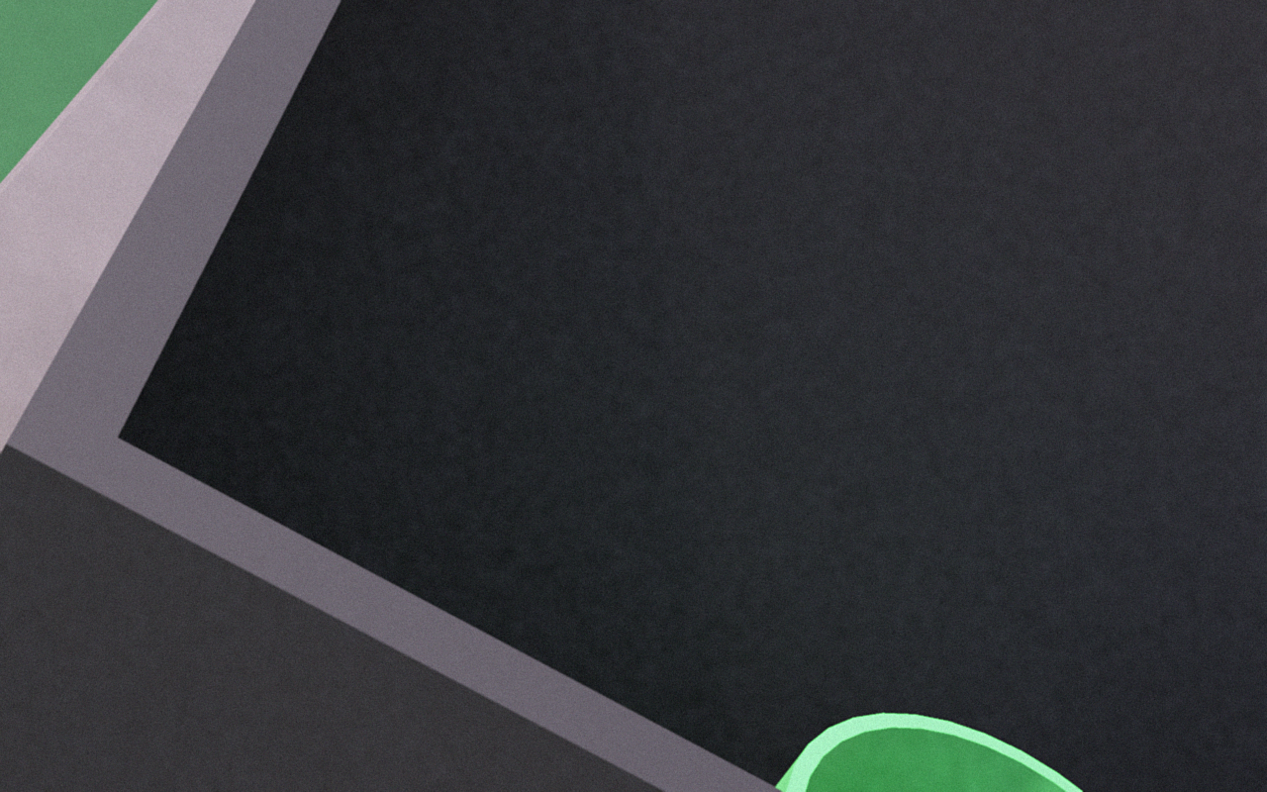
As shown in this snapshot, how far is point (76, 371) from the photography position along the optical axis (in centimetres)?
31.9

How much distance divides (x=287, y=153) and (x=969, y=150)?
0.13 m

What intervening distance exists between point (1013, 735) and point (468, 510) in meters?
0.12

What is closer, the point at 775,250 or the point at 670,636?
the point at 775,250

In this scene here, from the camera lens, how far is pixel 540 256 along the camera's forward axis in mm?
626

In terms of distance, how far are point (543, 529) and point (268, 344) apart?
0.07 meters

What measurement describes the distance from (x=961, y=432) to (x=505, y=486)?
0.09 m

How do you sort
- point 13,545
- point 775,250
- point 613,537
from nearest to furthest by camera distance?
1. point 13,545
2. point 775,250
3. point 613,537

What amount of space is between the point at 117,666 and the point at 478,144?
0.31 metres

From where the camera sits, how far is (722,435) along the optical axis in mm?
642

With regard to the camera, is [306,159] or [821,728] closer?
[306,159]

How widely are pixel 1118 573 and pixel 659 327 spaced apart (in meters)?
0.10

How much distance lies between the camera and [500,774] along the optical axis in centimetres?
31.8

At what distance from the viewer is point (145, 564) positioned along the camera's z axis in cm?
31.1

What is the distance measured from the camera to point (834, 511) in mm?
647

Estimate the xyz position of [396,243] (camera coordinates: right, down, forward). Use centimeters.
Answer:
(-4.6, -2.9, 62.9)

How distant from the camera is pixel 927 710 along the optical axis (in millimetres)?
670

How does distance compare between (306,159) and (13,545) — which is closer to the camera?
(13,545)

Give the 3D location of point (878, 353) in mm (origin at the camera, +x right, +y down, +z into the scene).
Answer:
(47, -8, 627)

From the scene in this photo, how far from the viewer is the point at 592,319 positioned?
2.073ft

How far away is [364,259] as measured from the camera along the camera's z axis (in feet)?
2.07

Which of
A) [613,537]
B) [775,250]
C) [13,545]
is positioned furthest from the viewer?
[613,537]

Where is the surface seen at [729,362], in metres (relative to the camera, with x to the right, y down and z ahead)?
(0.018, -0.006, 0.633)
